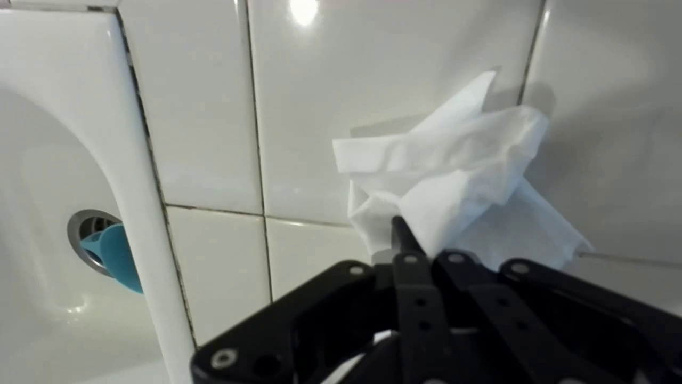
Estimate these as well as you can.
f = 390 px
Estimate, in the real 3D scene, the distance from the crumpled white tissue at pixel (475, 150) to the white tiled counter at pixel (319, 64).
Around 0.071 m, point to point.
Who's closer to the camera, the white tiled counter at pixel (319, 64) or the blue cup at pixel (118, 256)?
That would be the white tiled counter.
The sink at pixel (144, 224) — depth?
It's about 0.223 m away.
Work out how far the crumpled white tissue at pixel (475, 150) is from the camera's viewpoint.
Depth: 0.152 m.
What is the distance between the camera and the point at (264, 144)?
I'd estimate 0.184 m.
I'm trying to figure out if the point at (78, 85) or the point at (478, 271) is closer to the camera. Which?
Going with the point at (478, 271).
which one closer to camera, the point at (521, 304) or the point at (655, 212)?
The point at (521, 304) sits closer.
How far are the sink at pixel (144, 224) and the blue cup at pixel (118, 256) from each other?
approx 0.279 m
